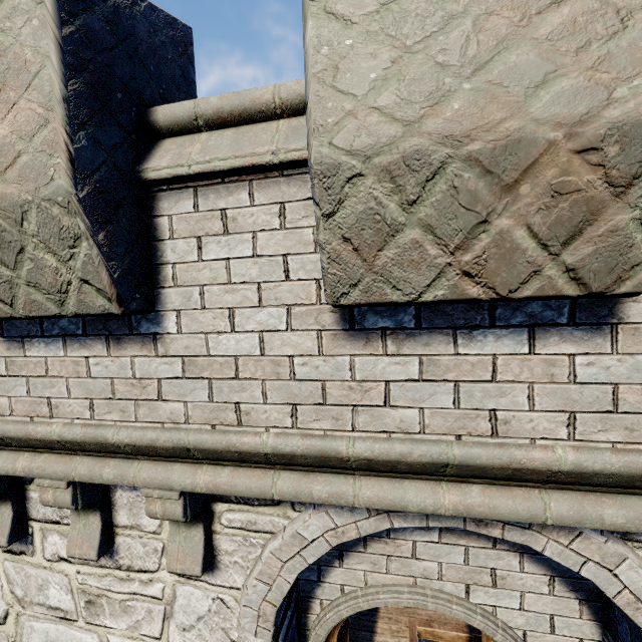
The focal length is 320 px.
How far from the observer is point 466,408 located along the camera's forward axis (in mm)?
1757

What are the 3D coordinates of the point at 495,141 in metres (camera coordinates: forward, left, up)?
(1.18, -0.64, 0.66)

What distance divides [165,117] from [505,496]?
305 cm

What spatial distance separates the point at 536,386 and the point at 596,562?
1411 millimetres

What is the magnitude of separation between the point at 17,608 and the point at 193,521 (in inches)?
100

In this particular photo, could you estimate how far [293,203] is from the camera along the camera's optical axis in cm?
186

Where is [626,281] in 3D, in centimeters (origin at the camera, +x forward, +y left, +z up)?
(131, -124, 16)

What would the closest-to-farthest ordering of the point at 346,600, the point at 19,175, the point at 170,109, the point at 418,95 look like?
the point at 418,95, the point at 19,175, the point at 170,109, the point at 346,600

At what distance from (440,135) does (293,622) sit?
4257mm

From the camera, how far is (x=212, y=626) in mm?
2807

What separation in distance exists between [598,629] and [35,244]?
205 inches

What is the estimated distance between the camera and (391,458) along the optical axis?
1815 mm

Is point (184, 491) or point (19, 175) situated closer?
point (19, 175)

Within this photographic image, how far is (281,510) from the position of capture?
2.58 m

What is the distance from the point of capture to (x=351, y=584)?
129 inches

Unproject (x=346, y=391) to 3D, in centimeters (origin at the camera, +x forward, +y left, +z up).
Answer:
(189, -15, -42)

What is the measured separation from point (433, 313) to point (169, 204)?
174cm

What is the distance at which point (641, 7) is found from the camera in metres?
1.04

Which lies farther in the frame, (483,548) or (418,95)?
(483,548)

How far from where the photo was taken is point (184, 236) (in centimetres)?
202

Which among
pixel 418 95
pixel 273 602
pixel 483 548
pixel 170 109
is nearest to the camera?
pixel 418 95

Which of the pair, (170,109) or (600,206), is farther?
(170,109)

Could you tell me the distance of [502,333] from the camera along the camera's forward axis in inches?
66.6
